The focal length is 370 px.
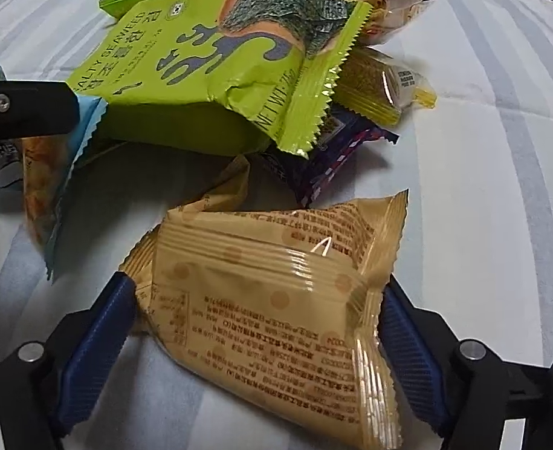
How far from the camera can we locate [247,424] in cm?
11.3

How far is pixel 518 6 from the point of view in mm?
285

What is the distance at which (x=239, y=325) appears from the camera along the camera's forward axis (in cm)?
10.4

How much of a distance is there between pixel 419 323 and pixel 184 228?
7.3 cm

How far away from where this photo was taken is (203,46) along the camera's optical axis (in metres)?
0.12

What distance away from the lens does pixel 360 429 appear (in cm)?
8.8

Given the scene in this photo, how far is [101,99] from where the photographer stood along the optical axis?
0.12m

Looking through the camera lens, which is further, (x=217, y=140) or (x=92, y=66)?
(x=92, y=66)

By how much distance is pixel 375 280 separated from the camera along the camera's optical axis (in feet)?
0.35

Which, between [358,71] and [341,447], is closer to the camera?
[341,447]

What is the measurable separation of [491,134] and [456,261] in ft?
0.27

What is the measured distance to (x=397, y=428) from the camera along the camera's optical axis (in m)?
0.09

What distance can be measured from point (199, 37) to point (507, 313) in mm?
163

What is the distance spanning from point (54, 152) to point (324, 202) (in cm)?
11.1

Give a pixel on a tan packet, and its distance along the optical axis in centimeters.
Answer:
(271,299), 10.0 centimeters

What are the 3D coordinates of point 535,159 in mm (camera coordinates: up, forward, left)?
(30, 164, -142)

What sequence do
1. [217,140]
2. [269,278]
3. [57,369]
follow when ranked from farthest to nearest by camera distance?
[217,140]
[269,278]
[57,369]

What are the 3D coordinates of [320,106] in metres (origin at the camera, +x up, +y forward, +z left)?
(0.036, 0.109, -0.014)
